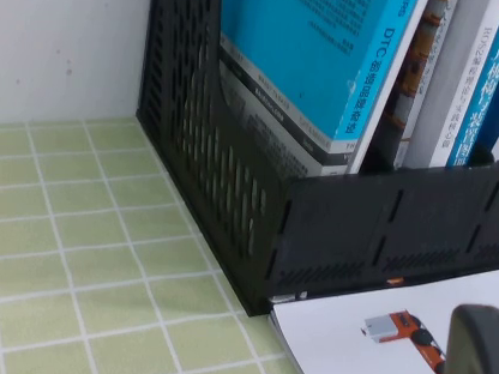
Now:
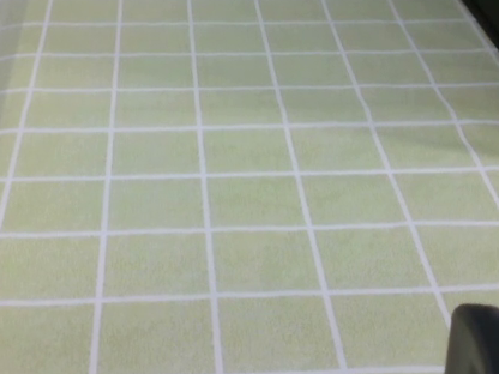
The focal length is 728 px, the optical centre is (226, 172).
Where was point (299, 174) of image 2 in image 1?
[2, 352]
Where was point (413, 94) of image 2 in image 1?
[111, 254]
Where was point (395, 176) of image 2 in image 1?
[89, 342]
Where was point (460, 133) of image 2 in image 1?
[148, 290]
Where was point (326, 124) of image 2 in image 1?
[31, 294]
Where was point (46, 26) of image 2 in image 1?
out of view
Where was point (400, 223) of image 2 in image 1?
out of view
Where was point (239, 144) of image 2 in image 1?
out of view
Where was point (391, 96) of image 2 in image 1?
[92, 258]
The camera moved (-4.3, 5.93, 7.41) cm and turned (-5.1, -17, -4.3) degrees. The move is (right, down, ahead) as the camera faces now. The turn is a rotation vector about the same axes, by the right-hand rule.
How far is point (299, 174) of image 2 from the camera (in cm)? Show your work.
Same point in image 1: (2, 352)
Lens distortion: small
Corrected for the turn = (2, 352) rotated by (5.1, 17, 4.3) degrees = (217, 269)
Shift in y = 269 - 174 = 95 px
Pixels from centre = 269 - 172 = 97 px
Depth = (focal length * move down - pixels from centre * move ahead) / shift = (728 * 5.93 - 97 * 7.41) / 95 = (4317.04 - 718.77) / 95 = 3598.27 / 95 = 37.9 cm
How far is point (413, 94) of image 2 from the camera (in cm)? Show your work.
Same point in image 1: (111, 254)
Lens distortion: small
Corrected for the turn = (111, 254) rotated by (5.1, 17, 4.3) degrees = (325, 188)
Shift in y = 188 - 94 = 94 px
Pixels from centre = 188 - 172 = 16 px
Depth = (focal length * move down - pixels from centre * move ahead) / shift = (728 * 5.93 - 16 * 7.41) / 94 = (4317.04 - 118.56) / 94 = 4198.48 / 94 = 44.7 cm
